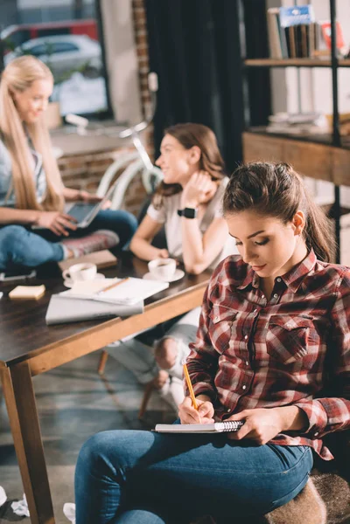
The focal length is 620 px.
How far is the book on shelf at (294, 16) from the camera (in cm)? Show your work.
Opposite edges: (279, 18), (313, 14)
Physical span ≈ 15.8 cm
Apparent span = √((313 - 279)² + (18 - 14)²) = 34 px
Depth = focal length · physical span / apparent span = 620 · 15.8 / 34 = 288.1 cm
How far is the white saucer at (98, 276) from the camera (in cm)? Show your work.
Opposite edges: (63, 282), (104, 278)
Physical span ≈ 13.1 cm
Apparent span = √((104 - 63)² + (282 - 278)²) = 41 px
Depth = focal length · physical span / apparent span = 620 · 13.1 / 41 = 198.1 cm
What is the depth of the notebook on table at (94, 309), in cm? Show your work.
Opposite edges: (46, 312), (143, 301)
Physical span ≈ 26.7 cm
Apparent span = √((143 - 46)² + (312 - 301)²) = 98 px
Depth = focal length · physical span / apparent span = 620 · 26.7 / 98 = 168.9 cm
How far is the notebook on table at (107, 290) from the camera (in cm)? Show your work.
Opposite edges: (64, 291), (162, 290)
Physical span ≈ 28.6 cm
Apparent span = √((162 - 64)² + (291 - 290)²) = 98 px
Depth = focal length · physical span / apparent span = 620 · 28.6 / 98 = 180.9 cm
